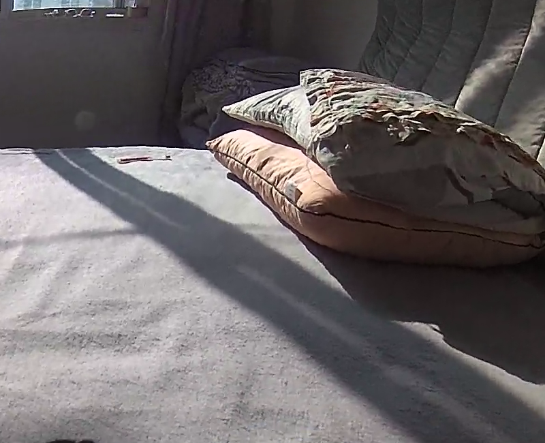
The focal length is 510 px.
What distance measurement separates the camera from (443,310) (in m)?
0.558

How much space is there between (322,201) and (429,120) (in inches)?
7.54

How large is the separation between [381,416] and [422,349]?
0.126 m

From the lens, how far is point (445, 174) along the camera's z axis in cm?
62.0

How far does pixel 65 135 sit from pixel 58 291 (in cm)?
191.5

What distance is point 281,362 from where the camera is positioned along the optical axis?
0.403 meters

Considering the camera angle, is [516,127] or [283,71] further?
[283,71]

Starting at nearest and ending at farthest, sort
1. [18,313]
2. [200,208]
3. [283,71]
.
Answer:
[18,313] < [200,208] < [283,71]

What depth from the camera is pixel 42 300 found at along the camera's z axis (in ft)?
1.509

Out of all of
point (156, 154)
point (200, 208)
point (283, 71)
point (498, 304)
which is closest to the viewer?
point (498, 304)

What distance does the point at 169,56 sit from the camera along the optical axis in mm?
2156

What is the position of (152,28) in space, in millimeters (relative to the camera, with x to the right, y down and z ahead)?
(-507, -917, 2203)

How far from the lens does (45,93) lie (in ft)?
6.964

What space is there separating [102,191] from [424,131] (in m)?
0.566

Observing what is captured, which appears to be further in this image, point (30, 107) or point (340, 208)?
point (30, 107)

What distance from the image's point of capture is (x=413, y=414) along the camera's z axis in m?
0.356

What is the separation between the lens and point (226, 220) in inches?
30.78

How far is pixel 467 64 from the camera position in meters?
1.028

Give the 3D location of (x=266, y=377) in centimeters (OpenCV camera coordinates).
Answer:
(-0.4, 11.9, 37.9)

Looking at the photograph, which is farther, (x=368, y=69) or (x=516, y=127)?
(x=368, y=69)

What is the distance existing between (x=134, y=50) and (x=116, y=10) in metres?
0.248

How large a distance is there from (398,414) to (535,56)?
2.581 ft

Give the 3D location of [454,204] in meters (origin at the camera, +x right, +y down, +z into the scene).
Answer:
(0.235, -0.031, 0.631)
